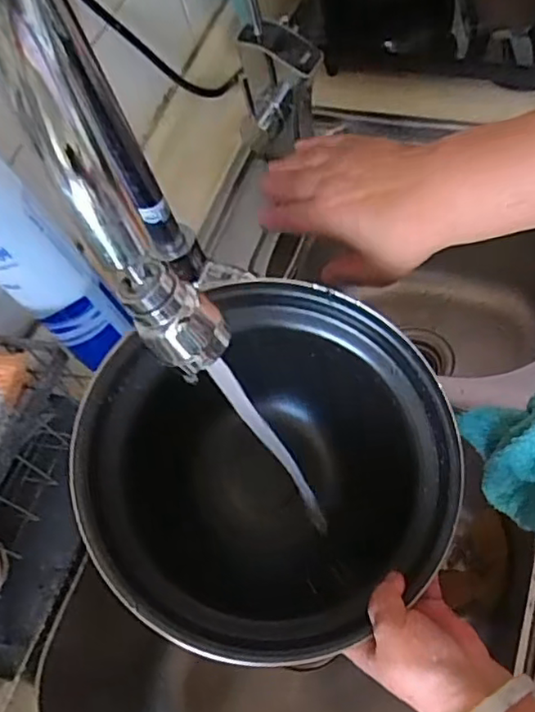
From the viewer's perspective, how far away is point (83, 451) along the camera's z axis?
36.0 centimetres

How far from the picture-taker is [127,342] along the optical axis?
1.209ft

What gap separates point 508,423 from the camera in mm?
471

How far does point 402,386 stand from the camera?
0.402 meters

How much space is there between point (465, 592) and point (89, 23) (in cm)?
62.3

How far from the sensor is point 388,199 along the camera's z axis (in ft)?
1.360

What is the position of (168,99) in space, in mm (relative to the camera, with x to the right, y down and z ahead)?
(-83, -245, 752)

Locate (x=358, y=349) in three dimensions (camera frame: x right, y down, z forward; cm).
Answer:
(6.6, 0.0, 40.8)

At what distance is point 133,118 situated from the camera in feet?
2.388

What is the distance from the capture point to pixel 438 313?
79.7 cm

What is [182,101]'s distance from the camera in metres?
0.764

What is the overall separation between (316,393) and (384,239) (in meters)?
0.137

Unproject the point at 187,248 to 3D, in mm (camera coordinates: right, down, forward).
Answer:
(-53, -73, 543)

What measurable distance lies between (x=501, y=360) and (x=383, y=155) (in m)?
0.408

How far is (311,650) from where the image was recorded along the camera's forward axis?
34.4 centimetres
